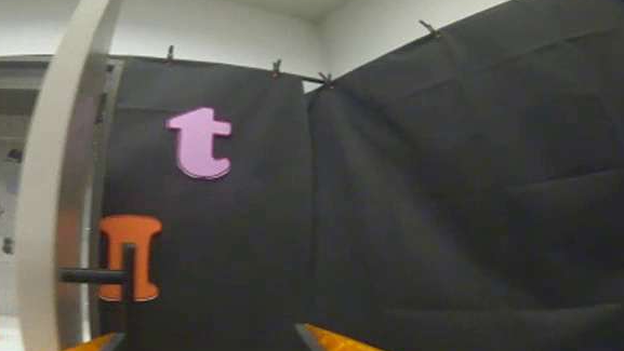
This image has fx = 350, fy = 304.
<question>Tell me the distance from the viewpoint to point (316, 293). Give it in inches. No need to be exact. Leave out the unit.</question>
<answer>45</answer>
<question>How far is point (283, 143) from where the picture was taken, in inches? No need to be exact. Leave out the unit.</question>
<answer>48</answer>
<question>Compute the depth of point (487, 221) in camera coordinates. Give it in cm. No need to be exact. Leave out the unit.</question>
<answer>86</answer>
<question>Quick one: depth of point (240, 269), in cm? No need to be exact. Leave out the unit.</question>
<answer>106</answer>
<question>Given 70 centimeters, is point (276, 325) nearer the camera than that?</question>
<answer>no</answer>
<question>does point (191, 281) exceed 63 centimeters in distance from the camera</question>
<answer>yes</answer>
